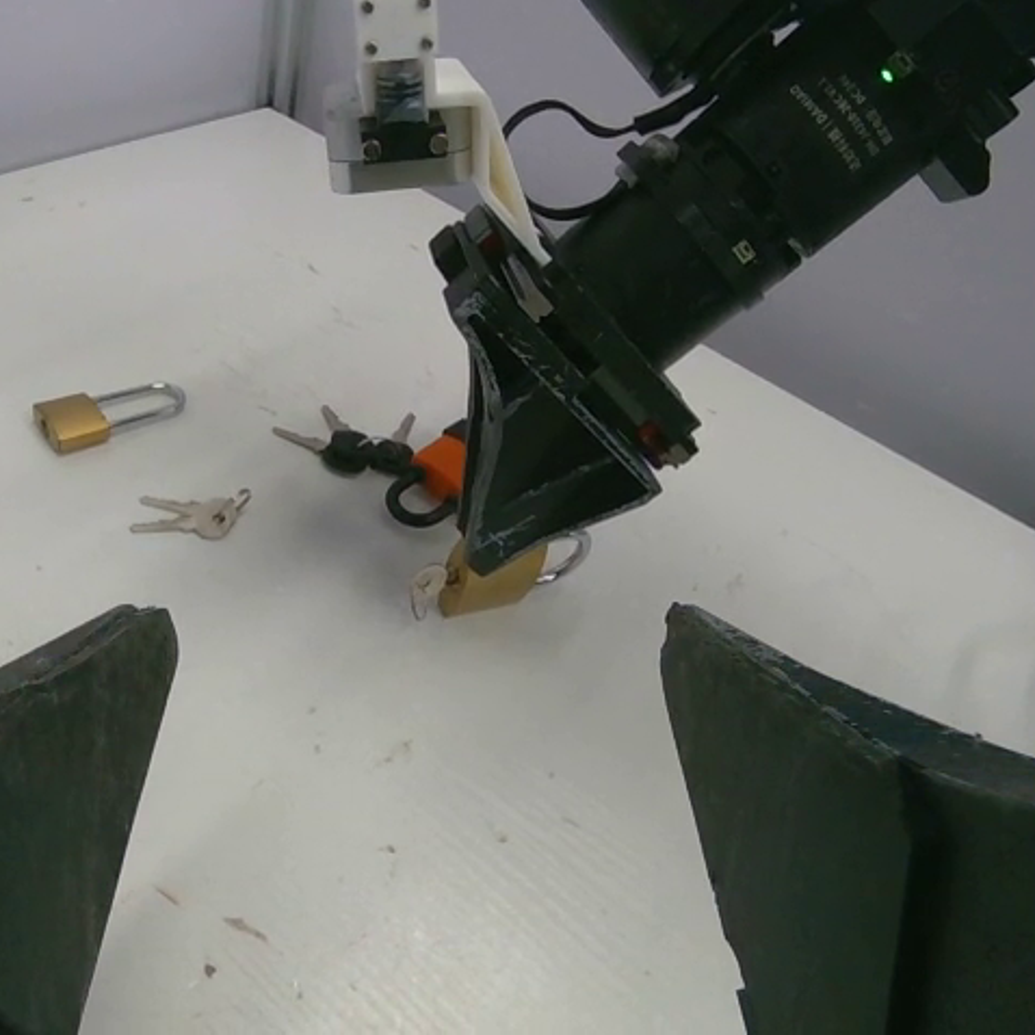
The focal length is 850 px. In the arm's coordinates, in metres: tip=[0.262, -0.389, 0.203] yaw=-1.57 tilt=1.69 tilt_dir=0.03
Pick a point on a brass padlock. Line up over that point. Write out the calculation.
Brass padlock: pixel (74, 423)
Where the gripper would land: (295, 979)
Error right in the picture ≈ -0.136 m
Error up in the picture ≈ 0.229 m
Picture right, in the arm's axes = (cos(yaw), sin(yaw)) = (cos(-1.57), sin(-1.57)) = (0.001, -1.000)
Picture up, in the arm's axes = (-sin(yaw), cos(yaw)) = (1.000, 0.001)
Move = error right × picture right + error up × picture up = -0.136 × (0.001, -1.000) + 0.229 × (1.000, 0.001) = (0.229, 0.136) m
Target = tip + move = (0.262, -0.389) + (0.229, 0.136) = (0.491, -0.253) m
Distance to move = √(0.229² + 0.136²) = 0.266 m
Already lined up (within 0.02 m)? 0.266 ≥ 0.02, so no
